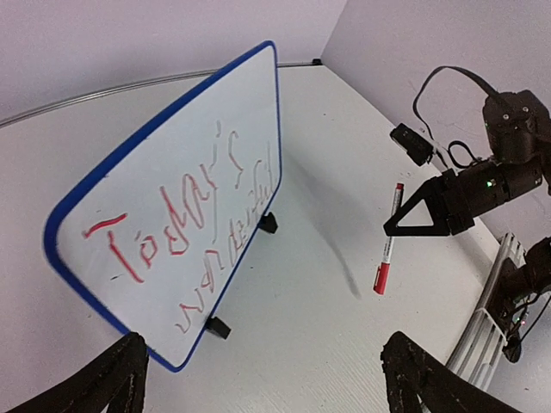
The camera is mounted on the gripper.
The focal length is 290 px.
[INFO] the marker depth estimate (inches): 13.3
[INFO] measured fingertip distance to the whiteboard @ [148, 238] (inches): 4.5
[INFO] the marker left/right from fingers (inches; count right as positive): +6.2
